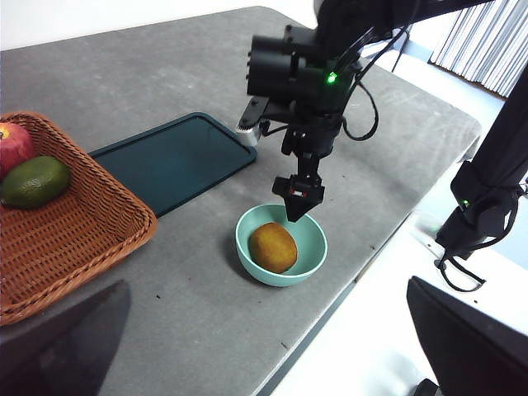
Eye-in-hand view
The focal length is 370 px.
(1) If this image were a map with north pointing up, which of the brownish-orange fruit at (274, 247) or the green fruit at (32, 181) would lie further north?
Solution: the green fruit
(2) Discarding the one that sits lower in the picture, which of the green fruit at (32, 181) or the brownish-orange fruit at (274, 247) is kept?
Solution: the green fruit
